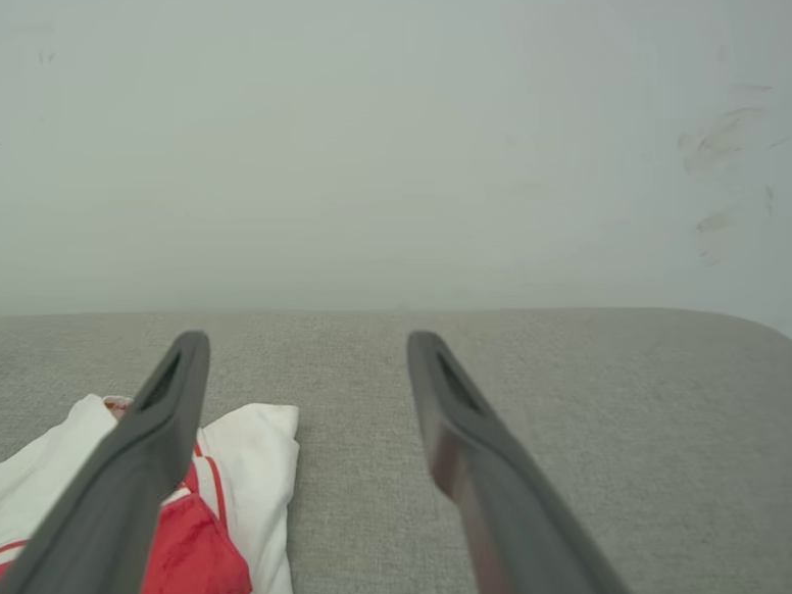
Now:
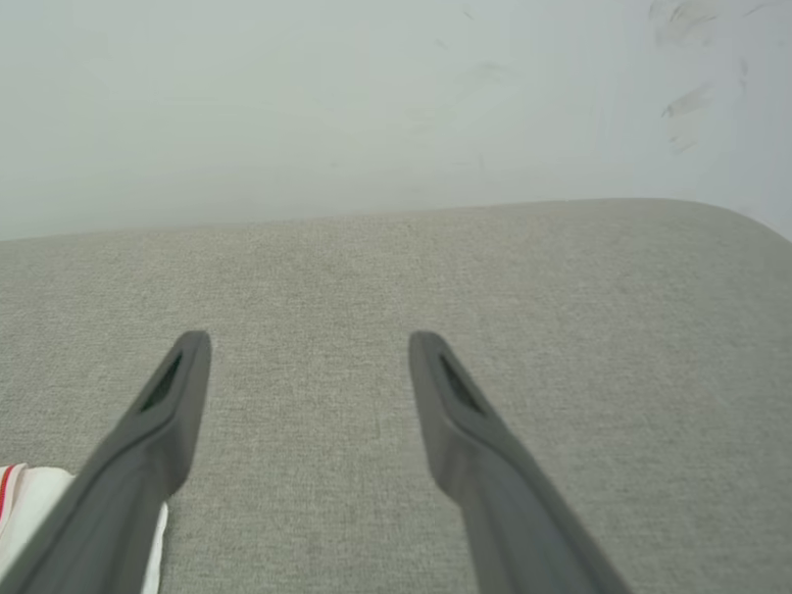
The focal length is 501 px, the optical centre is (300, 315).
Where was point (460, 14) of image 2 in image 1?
[505, 140]
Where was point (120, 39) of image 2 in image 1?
[207, 148]
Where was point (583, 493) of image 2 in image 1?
[623, 582]
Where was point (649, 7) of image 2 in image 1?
[678, 139]
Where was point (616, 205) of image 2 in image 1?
[651, 315]
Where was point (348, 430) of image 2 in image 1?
[410, 510]
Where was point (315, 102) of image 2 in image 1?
[372, 207]
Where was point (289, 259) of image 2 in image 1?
[350, 349]
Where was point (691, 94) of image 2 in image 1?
[720, 214]
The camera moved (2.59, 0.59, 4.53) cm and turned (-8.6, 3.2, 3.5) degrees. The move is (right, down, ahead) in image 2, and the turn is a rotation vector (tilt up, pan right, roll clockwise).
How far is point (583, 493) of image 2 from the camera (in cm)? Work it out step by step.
Same point in image 1: (623, 582)
Lens distortion: too large to triangulate
Estimated depth ≈ 20.8 cm
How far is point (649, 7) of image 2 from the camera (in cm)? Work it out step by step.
Same point in image 1: (678, 139)
Lens distortion: too large to triangulate
Estimated depth ≈ 46.3 cm
